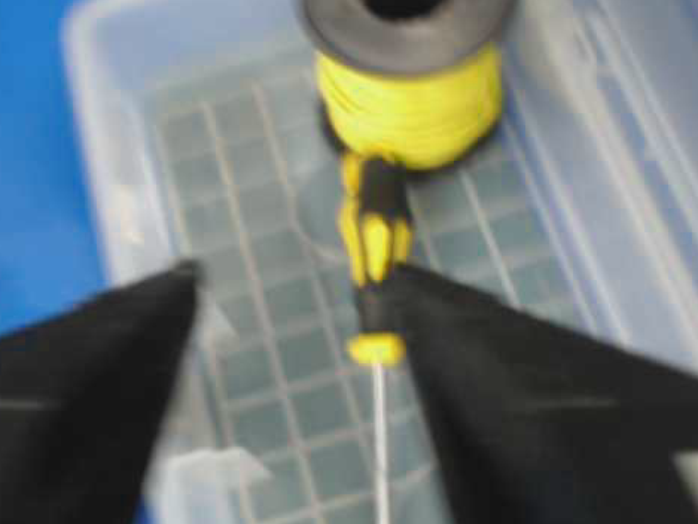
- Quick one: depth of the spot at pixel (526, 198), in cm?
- 40.0cm
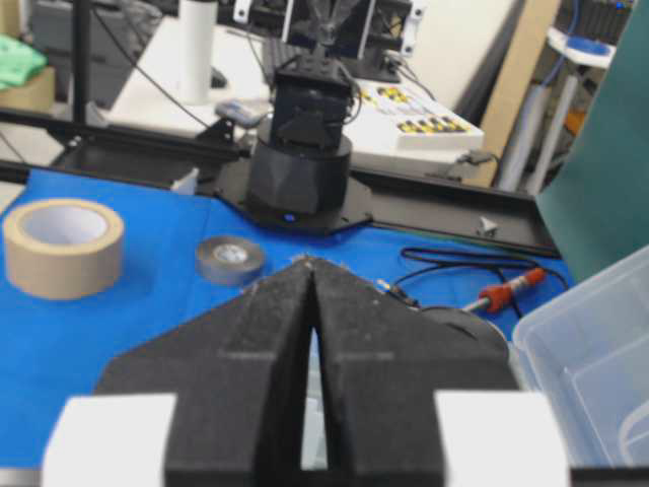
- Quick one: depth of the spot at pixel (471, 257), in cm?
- 80.1cm
